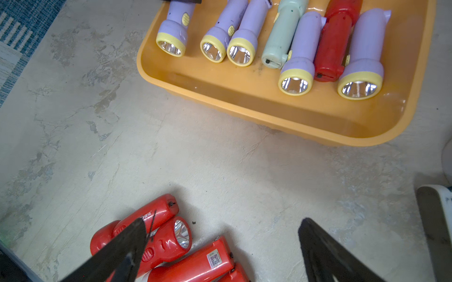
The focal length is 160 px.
Q: How much should the claw move across and up or down to aim at the red flashlight near column 342, row 10? Tell me briefly.
A: Approximately 17.3 cm right and 14.3 cm up.
Q: Alignment to the lilac flashlight near column 171, row 35, two components please: lateral and vertical. Tell me briefly.
A: Roughly 8.5 cm left and 11.4 cm up.
Q: Tell me whether the jaws would still fall short of the red flashlight near column 342, row 10 once pushed 10 cm along their axis. Answer yes or no.
A: Yes
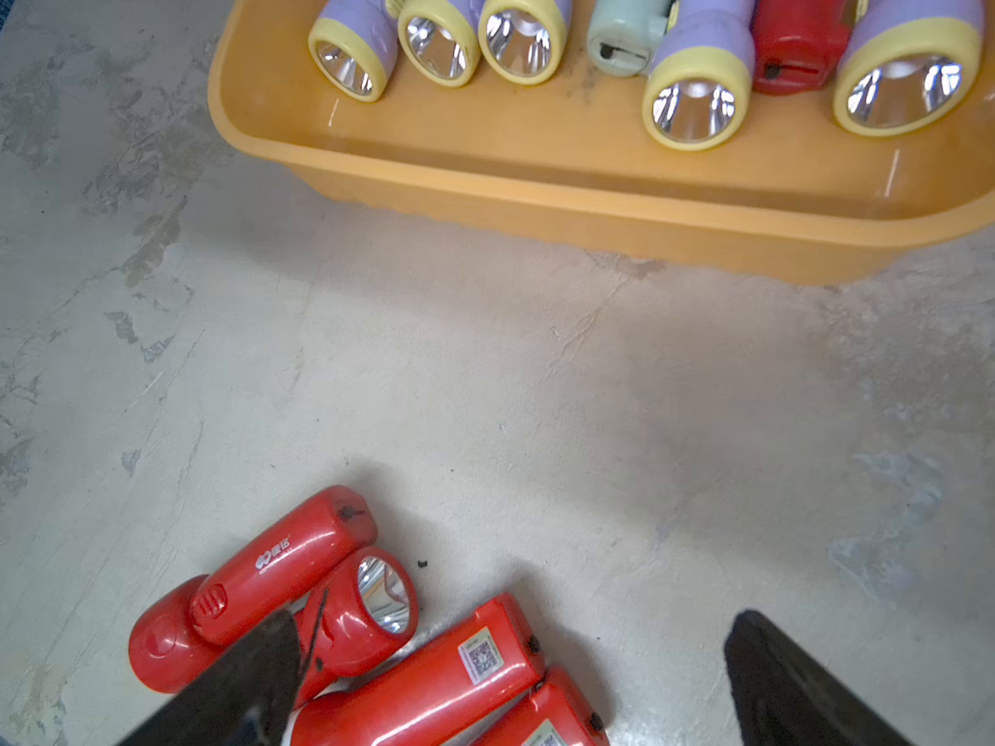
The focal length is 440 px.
Q: How much should the claw move across and up or down to aim at the yellow tray near column 840, row 179? Tell me briefly.
A: Approximately 15.1 cm right and 7.8 cm up.
Q: Alignment to the red flashlight near column 358, row 735, two components please: lateral and vertical. Tell me briefly.
A: Roughly 6.7 cm left and 11.7 cm down.
Q: Tell me whether the jaws would still fall short of the red flashlight near column 358, row 735 once pushed 8 cm along their axis. Answer yes or no.
A: No
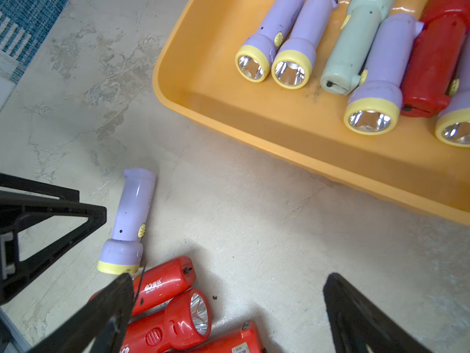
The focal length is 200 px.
Q: How much should the claw move across and up or down to aim at the red flashlight near column 449, row 17? Tell me briefly.
A: Approximately 21.7 cm right and 13.0 cm up.
Q: Tell me whether the jaws would still fall short of the yellow tray near column 455, row 183 once pushed 20 cm along their axis. Answer yes or no.
A: No
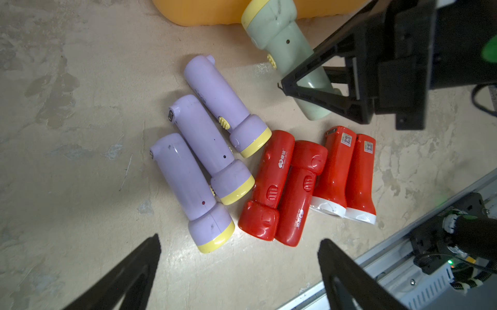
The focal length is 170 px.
Q: How much should the claw move across and up or down to aim at the lilac flashlight near column 249, row 130? Tell me briefly.
A: Approximately 0.9 cm right and 1.9 cm up.
Q: Tell me whether the jaws would still fall short of the lilac flashlight near column 249, row 130 once pushed 20 cm along their axis. Answer yes or no.
A: No
